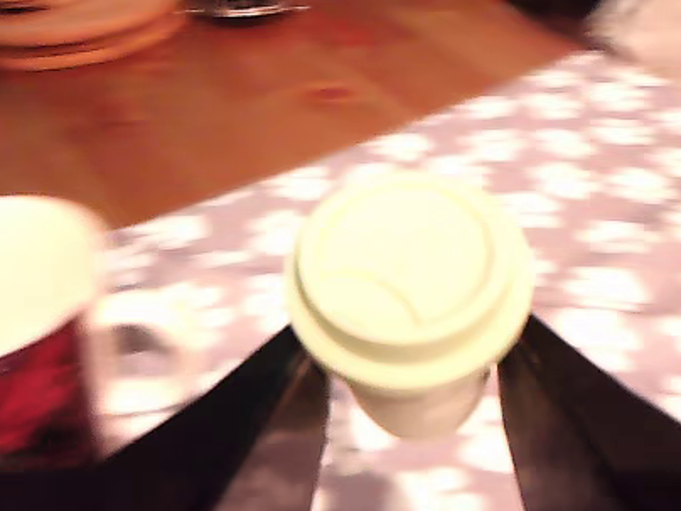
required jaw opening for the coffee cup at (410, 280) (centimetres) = 3.3
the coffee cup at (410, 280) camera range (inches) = 4.1
